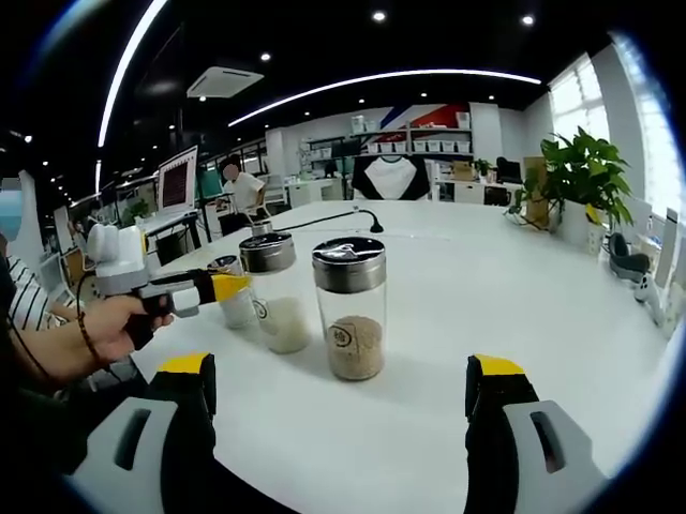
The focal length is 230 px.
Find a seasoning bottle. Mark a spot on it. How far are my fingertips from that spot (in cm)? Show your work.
Where the fingertips would meet: at (360, 348), depth ≈ 12.8 cm
Seasoning bottle: at (348, 265), depth ≈ 14.0 cm
Forward = object depth - fingertip depth = 14.0 - 12.8 = 1.2 cm
Right of the fingertips ≈ -0.7 cm
Down from the fingertips ≈ -5.0 cm
Total distance = sqrt(forward^2 + right^2 + down^2) = sqrt(1.2^2 + (-0.7)^2 + (-5.0)^2) = 5.2 cm
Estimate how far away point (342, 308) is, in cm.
15.4
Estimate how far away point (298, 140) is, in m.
5.741
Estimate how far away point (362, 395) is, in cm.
16.9
